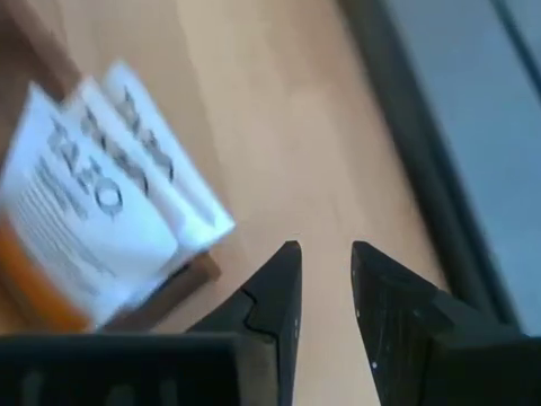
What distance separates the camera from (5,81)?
18.1 centimetres

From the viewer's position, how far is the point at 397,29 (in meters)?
0.223

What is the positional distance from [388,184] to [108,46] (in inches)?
6.61

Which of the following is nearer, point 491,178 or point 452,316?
point 452,316

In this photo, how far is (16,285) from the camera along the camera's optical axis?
0.497ft

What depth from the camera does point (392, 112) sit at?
216 mm

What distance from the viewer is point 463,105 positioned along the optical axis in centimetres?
21.8

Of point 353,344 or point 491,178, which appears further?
point 491,178

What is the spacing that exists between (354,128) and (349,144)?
0.45 inches

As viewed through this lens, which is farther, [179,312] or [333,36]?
[333,36]

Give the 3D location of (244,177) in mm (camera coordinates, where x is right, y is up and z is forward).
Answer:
(-13, 13, 189)

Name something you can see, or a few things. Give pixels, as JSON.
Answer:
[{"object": "white sachets", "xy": [94, 209]}]

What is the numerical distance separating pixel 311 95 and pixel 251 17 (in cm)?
6.0

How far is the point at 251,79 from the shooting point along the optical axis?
0.675 ft

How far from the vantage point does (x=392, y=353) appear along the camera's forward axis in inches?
2.93

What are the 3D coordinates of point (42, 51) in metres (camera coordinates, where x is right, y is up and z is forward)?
(-0.116, 0.077, 0.189)

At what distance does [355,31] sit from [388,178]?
0.098m

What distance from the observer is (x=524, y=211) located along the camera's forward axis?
0.684 feet
